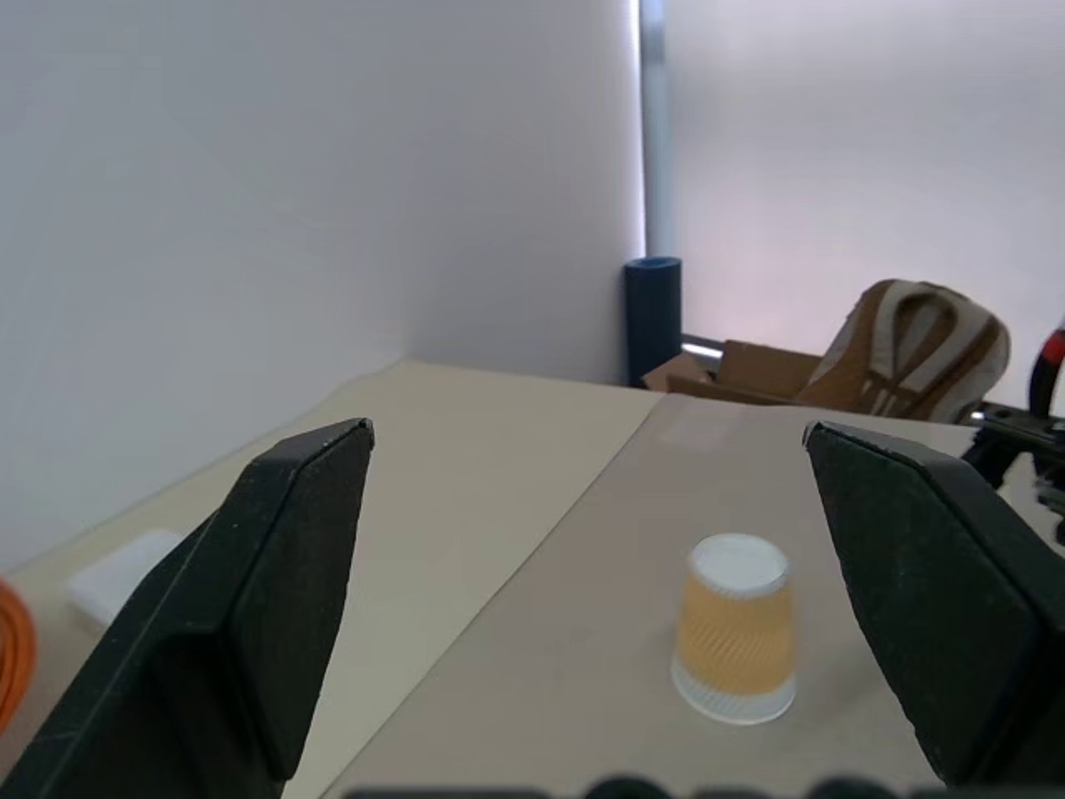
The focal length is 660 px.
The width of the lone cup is 2.5 in.
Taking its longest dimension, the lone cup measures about 4.0 in.
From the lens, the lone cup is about 13.9 in away.
